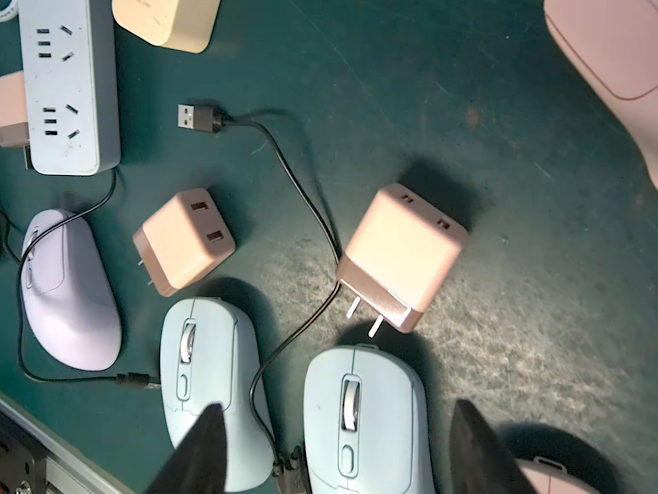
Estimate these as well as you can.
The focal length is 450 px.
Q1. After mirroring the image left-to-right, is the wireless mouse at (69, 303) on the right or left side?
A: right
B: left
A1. A

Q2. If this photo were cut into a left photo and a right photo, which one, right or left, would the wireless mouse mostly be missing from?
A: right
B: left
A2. A

